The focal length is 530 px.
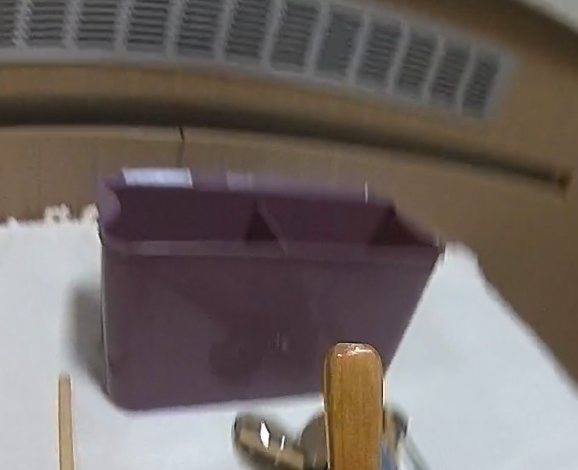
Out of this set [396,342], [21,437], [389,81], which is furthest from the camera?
[389,81]

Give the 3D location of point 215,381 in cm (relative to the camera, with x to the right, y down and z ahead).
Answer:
(-4.1, 8.0, 28.3)

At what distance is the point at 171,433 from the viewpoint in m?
0.267

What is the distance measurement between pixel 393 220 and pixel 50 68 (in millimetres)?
272

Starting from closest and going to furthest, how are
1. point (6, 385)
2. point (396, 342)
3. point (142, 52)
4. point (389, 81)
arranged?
point (6, 385)
point (396, 342)
point (142, 52)
point (389, 81)

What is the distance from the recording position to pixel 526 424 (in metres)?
0.336

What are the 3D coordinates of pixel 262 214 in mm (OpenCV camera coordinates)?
(-16, -13, 319)

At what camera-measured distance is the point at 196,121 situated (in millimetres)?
421

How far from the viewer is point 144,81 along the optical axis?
1.259 feet

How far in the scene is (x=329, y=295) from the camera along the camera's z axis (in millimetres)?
277

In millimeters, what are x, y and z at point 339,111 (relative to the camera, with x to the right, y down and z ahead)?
(41, -108, 447)

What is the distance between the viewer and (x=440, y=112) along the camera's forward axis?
0.475 metres

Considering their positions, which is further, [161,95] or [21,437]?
[161,95]

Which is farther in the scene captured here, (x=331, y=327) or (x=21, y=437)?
(x=331, y=327)

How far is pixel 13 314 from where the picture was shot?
0.318 m

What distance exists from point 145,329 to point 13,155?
0.736ft

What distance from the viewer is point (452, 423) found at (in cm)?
32.2

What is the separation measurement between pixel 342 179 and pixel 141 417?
0.951 feet

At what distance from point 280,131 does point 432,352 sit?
0.221 metres

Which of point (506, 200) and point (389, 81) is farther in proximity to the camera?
point (506, 200)

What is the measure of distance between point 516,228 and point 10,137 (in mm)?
531

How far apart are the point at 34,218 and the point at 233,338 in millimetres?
238

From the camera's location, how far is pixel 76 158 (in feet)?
1.304
